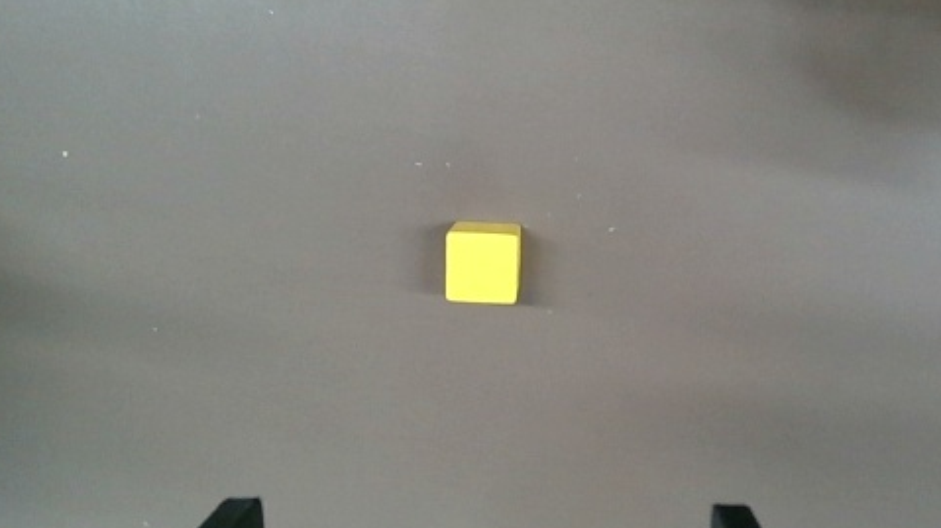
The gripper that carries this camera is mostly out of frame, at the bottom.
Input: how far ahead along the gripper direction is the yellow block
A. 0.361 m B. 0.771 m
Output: A
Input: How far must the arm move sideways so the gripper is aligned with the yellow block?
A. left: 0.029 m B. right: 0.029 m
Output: A
